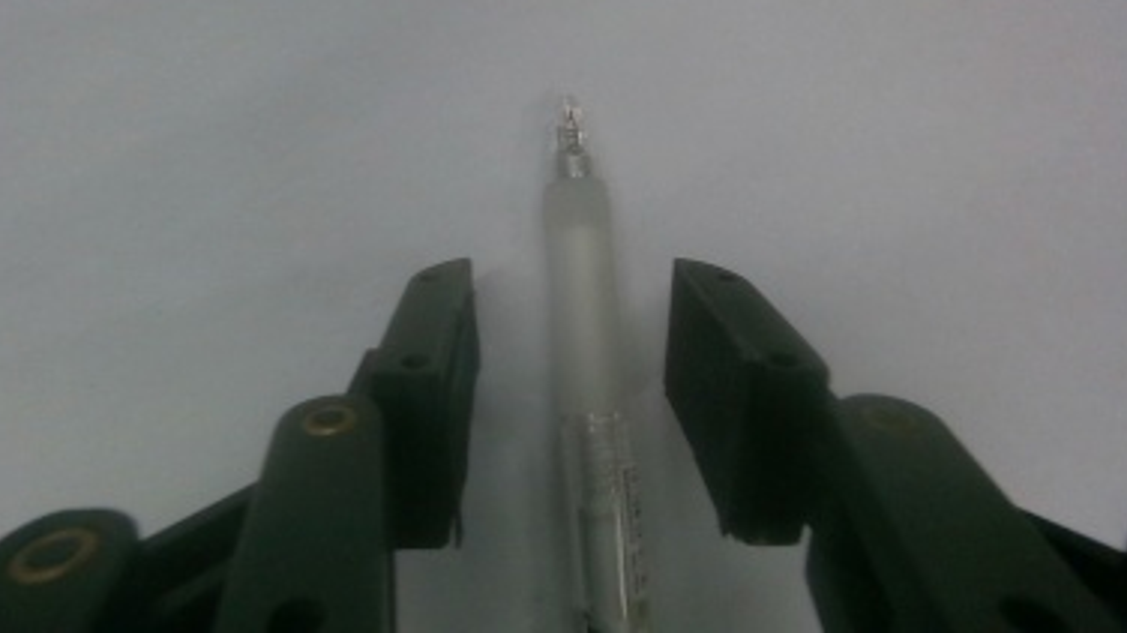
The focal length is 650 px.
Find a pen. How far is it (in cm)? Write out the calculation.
Location: (600, 472)
Opposite edges: (551, 371), (623, 364)
Size in pixels = √((623 − 551)² + (371 − 364)²) = 72 px
Real size ≈ 1.3 cm
Depth = focal length × real size / size in pixels = 650 × 1.3 / 72 = 11.7 cm
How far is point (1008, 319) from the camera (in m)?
0.123
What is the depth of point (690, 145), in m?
0.124
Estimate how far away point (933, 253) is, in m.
0.124
